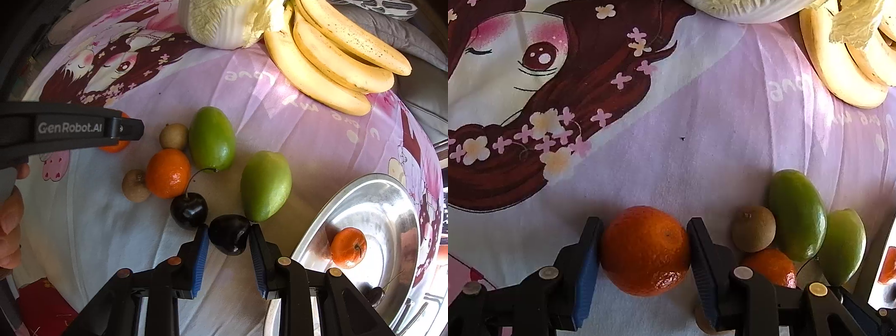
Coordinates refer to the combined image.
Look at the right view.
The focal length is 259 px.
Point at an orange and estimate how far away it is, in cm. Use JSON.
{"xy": [644, 250], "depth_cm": 9.5}
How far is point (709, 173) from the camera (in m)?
0.137
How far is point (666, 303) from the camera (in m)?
0.121
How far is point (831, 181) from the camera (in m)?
0.155
